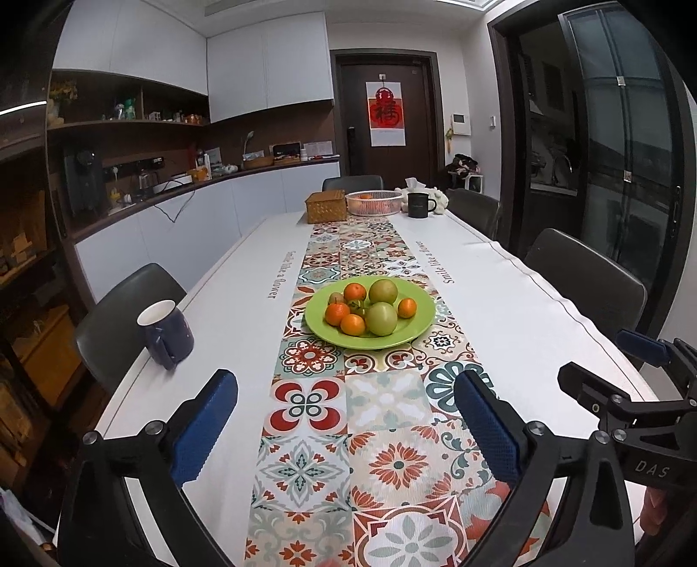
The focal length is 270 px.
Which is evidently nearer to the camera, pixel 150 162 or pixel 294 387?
pixel 294 387

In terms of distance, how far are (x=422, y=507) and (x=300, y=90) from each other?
2290 mm

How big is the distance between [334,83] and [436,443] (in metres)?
2.317

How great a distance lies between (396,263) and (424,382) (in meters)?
0.380

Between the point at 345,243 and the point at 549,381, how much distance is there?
66.6 cm

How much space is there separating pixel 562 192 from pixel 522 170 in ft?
1.952

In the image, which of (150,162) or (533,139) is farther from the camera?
(533,139)

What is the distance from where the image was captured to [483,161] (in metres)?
1.904

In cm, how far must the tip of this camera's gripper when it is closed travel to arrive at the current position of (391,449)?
17.8

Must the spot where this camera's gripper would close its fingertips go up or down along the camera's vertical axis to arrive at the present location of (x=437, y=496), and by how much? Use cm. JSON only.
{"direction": "down", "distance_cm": 15.4}

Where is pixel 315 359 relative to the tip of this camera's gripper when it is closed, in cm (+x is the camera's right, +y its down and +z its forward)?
(-4.3, 5.6, 25.1)

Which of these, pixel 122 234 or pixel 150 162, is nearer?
pixel 122 234

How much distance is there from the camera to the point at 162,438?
0.061 meters

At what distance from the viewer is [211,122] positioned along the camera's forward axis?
1647mm

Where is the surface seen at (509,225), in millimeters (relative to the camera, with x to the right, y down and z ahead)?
(1321, -569, 1809)

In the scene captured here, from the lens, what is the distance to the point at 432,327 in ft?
1.375

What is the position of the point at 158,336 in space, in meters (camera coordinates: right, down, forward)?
(-0.287, 0.061, 0.336)

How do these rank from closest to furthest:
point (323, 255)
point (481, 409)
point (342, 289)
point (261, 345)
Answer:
point (481, 409)
point (261, 345)
point (342, 289)
point (323, 255)

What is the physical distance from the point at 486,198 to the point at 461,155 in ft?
5.140

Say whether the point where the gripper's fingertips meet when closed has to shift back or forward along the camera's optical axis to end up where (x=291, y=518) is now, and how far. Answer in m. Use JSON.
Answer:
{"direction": "forward", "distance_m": 0.052}

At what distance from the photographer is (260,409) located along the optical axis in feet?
0.997

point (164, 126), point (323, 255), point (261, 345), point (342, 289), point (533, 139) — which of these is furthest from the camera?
point (533, 139)

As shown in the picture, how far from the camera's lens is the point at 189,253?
1.338 metres

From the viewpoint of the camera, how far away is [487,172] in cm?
188.0

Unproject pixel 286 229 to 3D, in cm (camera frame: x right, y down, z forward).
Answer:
(-23.5, -27.0, 103.3)

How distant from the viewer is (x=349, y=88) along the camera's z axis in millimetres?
1957

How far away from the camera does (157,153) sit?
1.399 m
